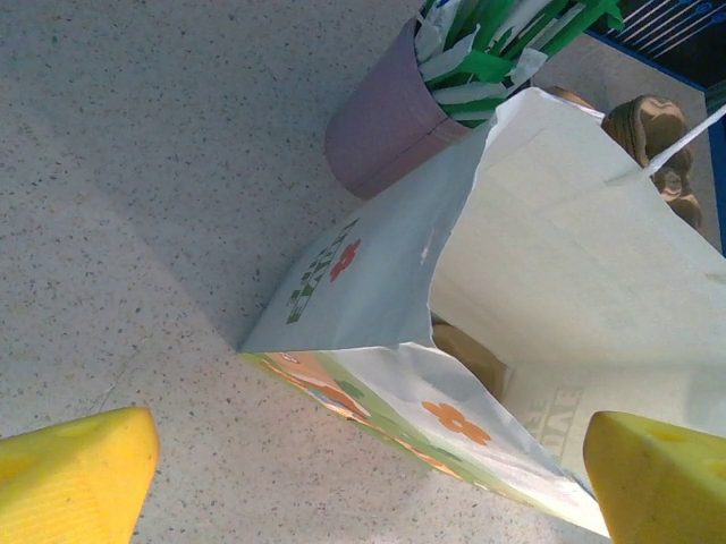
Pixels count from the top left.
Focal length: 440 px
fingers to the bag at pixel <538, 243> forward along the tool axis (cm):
16.2
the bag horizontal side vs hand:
right
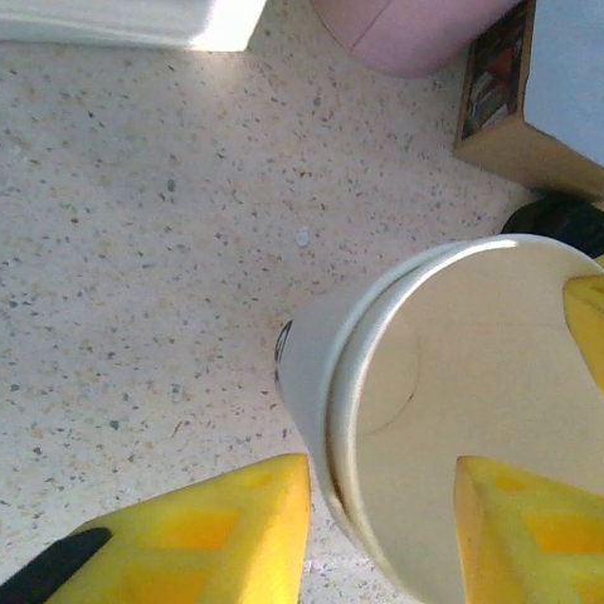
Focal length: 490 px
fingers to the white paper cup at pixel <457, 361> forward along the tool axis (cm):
8.0
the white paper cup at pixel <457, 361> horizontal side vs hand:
right
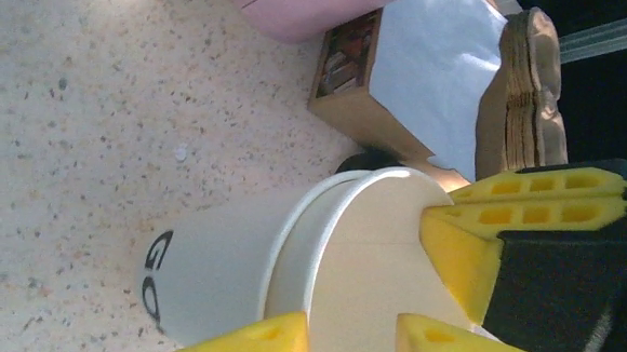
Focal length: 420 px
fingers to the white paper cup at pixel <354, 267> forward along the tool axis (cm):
6.8
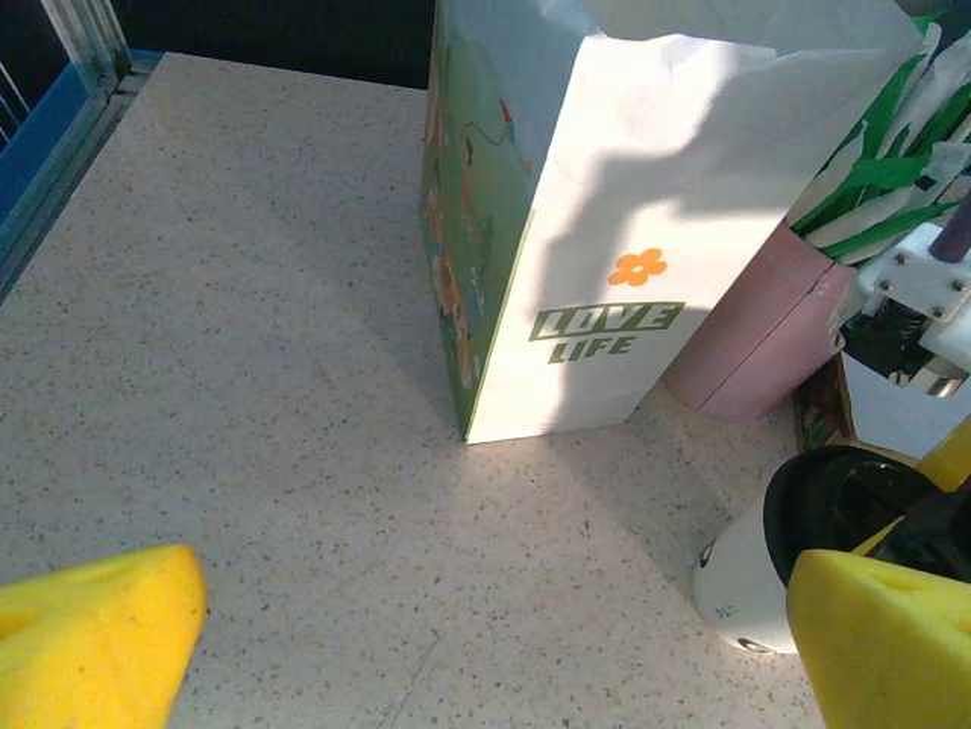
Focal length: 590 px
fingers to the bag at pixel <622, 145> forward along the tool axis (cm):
13.0
